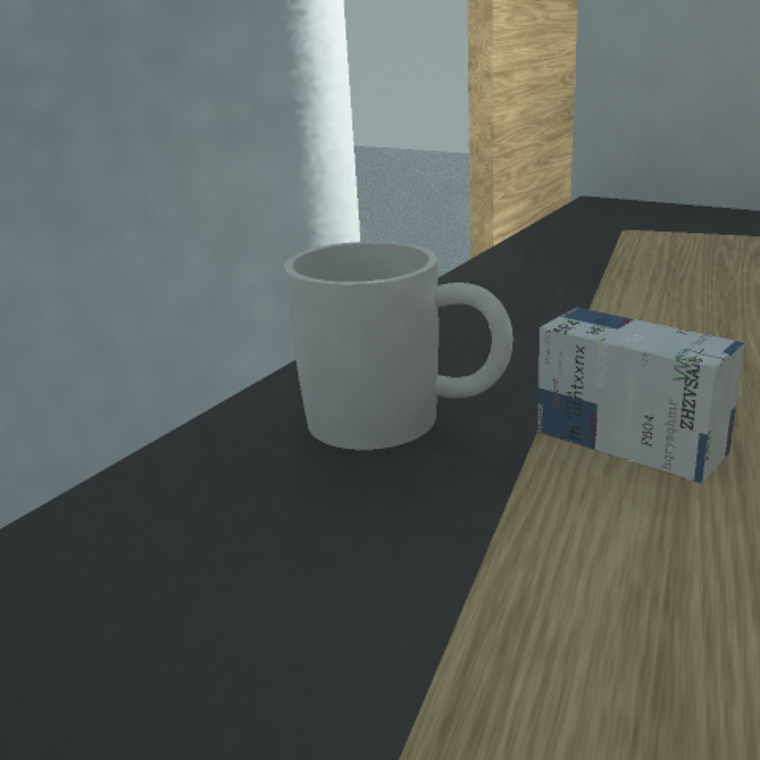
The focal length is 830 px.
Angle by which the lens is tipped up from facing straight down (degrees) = 66
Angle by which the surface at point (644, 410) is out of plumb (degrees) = 0
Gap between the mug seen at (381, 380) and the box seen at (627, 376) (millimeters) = 14
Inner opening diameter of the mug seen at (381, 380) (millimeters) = 63
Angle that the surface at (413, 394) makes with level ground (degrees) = 87
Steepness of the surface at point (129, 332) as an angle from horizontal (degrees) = 90
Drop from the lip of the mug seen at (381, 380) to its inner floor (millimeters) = 79
